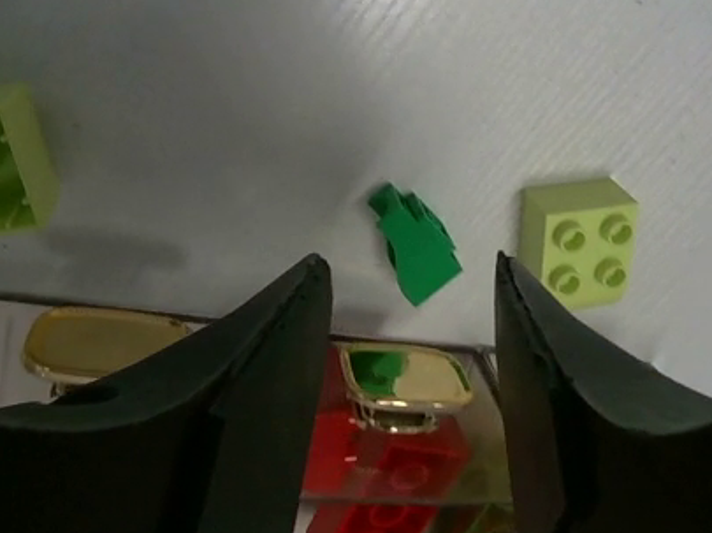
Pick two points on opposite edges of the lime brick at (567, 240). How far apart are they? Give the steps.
Actual size ≈ 3.6 cm
Edges: (520, 236), (633, 246)
Apparent size = √((633 − 520)² + (246 − 236)²) = 113 px
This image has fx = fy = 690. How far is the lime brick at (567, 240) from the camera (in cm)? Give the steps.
Distance from the camera = focal length × actual size ÷ apparent size = 690 × 3.6 ÷ 113 = 22.0 cm
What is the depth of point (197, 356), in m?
0.09
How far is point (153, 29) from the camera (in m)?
0.17
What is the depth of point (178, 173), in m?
0.19
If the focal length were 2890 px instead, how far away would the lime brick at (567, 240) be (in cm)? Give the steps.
Distance from the camera = focal length × actual size ÷ apparent size = 2890 × 3.6 ÷ 113 = 92.1 cm
